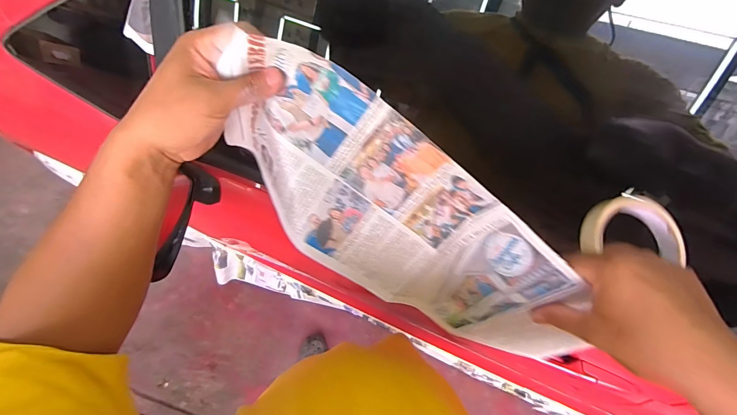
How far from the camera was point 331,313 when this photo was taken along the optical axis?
4.601 feet

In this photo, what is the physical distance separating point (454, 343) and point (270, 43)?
3.614 ft

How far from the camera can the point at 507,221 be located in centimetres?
30.4

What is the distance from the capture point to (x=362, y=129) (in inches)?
11.70

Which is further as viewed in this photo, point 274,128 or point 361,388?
point 361,388

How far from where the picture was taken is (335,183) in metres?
0.32

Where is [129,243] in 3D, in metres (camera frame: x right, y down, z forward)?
(-0.214, 0.032, 0.317)

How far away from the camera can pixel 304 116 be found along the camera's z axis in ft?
0.99

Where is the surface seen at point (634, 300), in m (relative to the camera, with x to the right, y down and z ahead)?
(0.200, 0.070, 0.267)

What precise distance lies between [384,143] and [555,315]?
0.726 feet

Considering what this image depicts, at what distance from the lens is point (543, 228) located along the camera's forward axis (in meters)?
0.61

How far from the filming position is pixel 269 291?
1.53 meters

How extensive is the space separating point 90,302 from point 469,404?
4.408 ft

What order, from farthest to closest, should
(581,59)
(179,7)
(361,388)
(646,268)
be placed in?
(581,59)
(179,7)
(361,388)
(646,268)

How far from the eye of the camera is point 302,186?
1.037 feet

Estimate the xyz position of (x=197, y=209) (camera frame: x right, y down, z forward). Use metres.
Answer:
(-0.605, 0.006, 1.249)

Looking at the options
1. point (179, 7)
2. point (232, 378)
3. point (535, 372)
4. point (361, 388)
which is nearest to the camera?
point (361, 388)

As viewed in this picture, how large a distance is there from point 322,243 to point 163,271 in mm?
372

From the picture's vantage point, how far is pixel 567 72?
2.033ft

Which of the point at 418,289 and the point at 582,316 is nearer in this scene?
the point at 582,316

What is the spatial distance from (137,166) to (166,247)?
0.33m

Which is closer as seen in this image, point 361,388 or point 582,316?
point 582,316

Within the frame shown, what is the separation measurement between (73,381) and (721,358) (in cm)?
47.2
